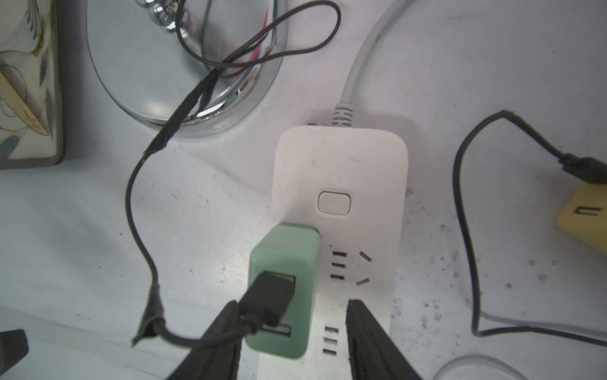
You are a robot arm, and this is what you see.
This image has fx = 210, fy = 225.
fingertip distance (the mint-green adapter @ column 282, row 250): 1.2 in
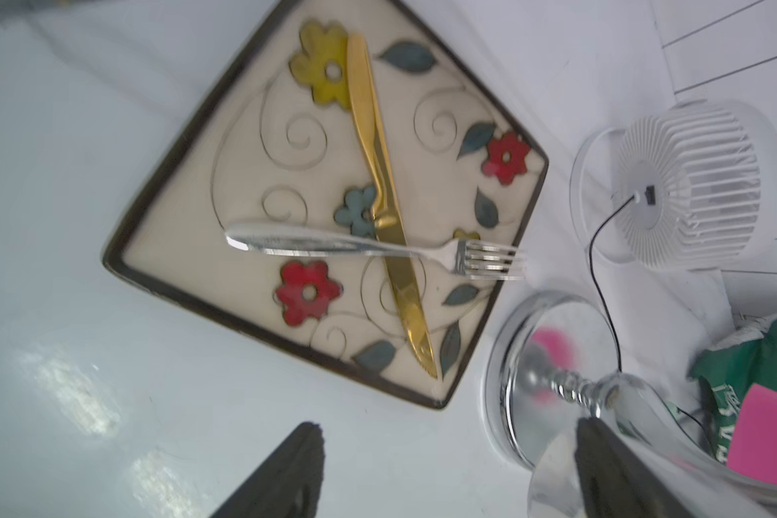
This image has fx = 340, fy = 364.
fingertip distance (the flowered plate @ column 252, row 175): 6.5 in
